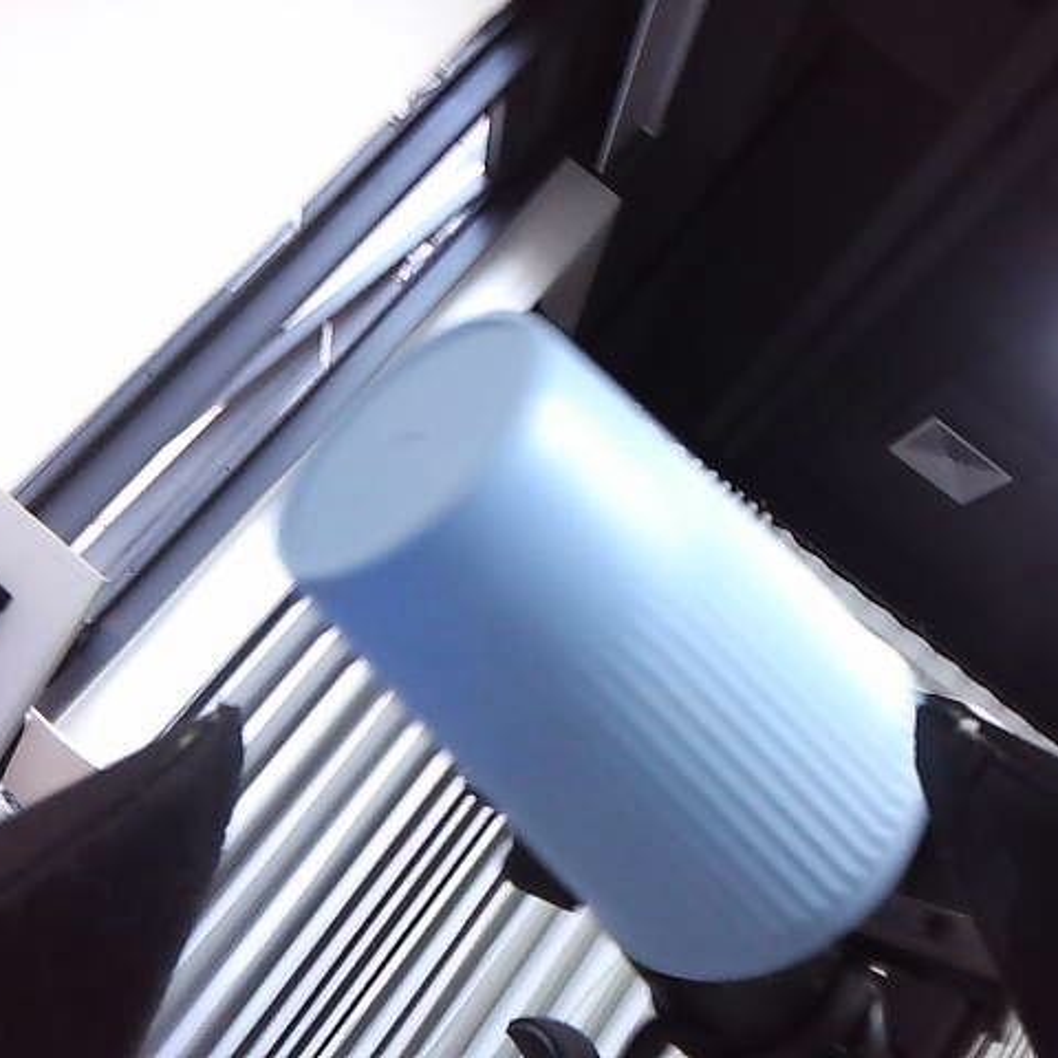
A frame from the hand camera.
From this photo, how wide is the pale blue ribbed cup? 9 cm
Guess how far the pale blue ribbed cup is from the lens. 20 cm
What's the end-to-end length of the pale blue ribbed cup? 17 cm
